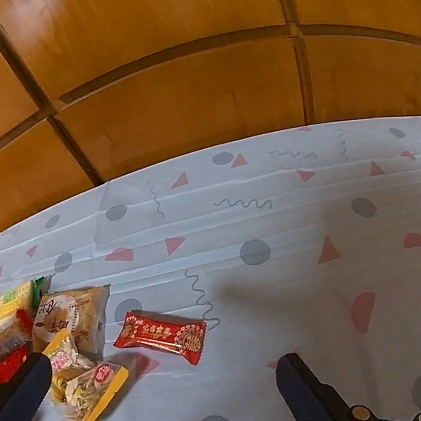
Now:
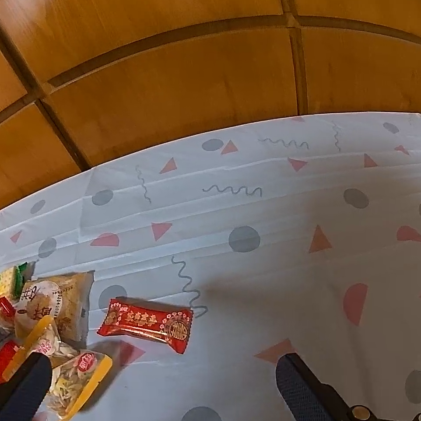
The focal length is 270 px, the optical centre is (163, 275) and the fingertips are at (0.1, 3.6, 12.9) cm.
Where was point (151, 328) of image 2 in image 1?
[166, 340]
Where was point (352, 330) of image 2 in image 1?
[360, 338]
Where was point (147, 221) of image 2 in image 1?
[161, 236]
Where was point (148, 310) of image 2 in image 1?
[162, 322]
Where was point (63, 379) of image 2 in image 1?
[80, 390]
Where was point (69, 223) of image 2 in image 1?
[84, 238]
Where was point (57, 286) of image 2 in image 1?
[74, 300]
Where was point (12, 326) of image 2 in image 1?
[30, 338]
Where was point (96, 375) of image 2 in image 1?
[112, 386]
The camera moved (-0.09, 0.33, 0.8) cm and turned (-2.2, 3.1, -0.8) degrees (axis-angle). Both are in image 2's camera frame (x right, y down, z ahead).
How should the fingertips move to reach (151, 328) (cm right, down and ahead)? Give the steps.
In image 1: (166, 340)
Lens distortion: small
With the camera's turn undone = (166, 340) rotated by (2.2, -3.1, 0.8) degrees = (151, 329)
Shift in y = 329 - 328 = 1 px, too small to triangulate
Depth ≈ 21.2 cm
Right of the camera = (x - centre x) × depth / focal length = (151 - 163) × 21.2 / 270 = -0.9 cm
Down from the camera = (y - centre y) × depth / focal length = (328 - 275) × 21.2 / 270 = 4.2 cm
From the fingertips = (right, down, depth) - fingertips = (-0.9, 4.2, 21.2) - (0.1, 3.6, 12.9) = (-1.0, 0.6, 8.3) cm
Between the fingers? no
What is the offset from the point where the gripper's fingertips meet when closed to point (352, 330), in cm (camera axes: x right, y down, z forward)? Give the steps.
In image 1: (360, 338)
Lens distortion: too large to triangulate
Depth ≈ 16.9 cm
Right of the camera ≈ 14.7 cm
Down from the camera ≈ 4.3 cm
From the fingertips = (right, down, depth) - fingertips = (14.7, 4.3, 16.9) - (0.1, 3.6, 12.9) = (14.6, 0.7, 4.0) cm
Between the fingers? no
